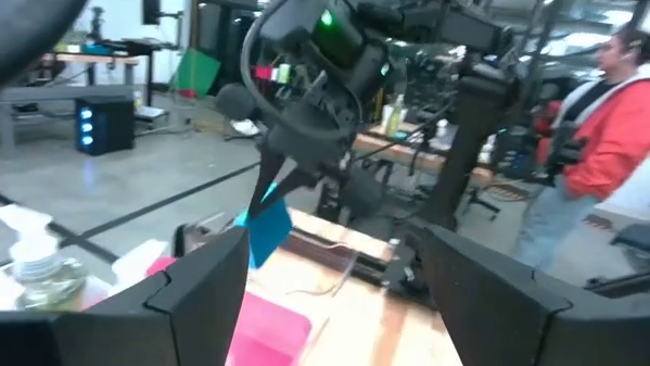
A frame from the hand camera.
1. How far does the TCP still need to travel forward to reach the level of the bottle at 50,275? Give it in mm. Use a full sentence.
Along where the gripper points, the separation between its tips and the bottle at 50,275 is 124 millimetres.
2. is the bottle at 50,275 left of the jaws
Yes.
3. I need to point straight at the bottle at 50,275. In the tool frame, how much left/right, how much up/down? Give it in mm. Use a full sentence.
It's 201 millimetres to the left and 98 millimetres down in the gripper's frame.
